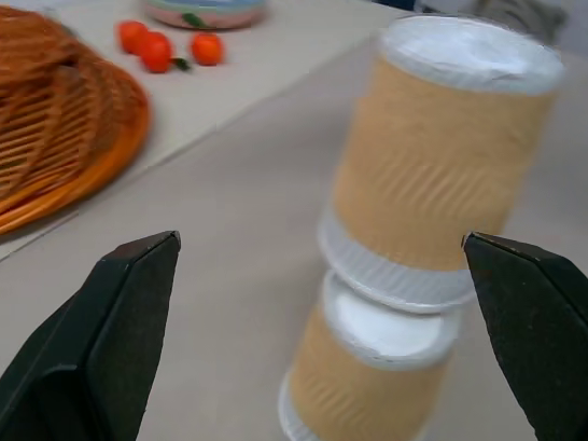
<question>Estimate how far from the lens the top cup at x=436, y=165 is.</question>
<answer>11.6 centimetres.</answer>
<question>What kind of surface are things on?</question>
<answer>A pale, flat tabletop</answer>
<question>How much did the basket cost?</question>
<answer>I can't tell its price from the photo.</answer>
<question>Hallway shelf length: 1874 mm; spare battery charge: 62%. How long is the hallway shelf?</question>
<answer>1874 mm</answer>
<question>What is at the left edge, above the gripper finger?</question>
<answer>A brown woven basket</answer>
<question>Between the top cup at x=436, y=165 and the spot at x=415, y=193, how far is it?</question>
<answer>1.0 centimetres.</answer>
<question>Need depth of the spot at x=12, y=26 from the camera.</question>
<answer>31.8 centimetres.</answer>
